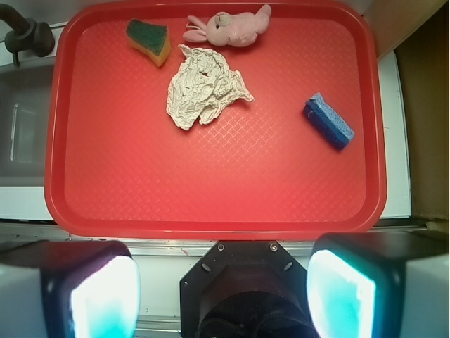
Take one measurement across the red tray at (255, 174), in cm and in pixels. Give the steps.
True size ~ 41.4 cm
Edge pixels: (50, 120), (381, 120)
Size in the image = 381 - 50 = 331 px
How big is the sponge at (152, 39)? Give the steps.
True size ~ 6.0 cm
Edge pixels: (130, 22), (170, 52)
Size in the image = sqrt((170 - 130)**2 + (52 - 22)**2) = 50 px
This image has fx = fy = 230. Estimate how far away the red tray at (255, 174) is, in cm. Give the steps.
Distance from the camera = focal length * true size / size in the image = 230 * 41.4 / 331 = 28.8 cm
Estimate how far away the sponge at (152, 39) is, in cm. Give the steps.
Distance from the camera = focal length * true size / size in the image = 230 * 6.0 / 50 = 27.6 cm
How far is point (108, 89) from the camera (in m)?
0.297
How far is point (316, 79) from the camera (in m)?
0.286
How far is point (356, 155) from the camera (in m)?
0.278
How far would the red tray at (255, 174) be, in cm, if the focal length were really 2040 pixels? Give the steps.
Distance from the camera = focal length * true size / size in the image = 2040 * 41.4 / 331 = 255.2 cm
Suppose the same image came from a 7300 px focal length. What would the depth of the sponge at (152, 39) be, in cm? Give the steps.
Distance from the camera = focal length * true size / size in the image = 7300 * 6.0 / 50 = 876.0 cm
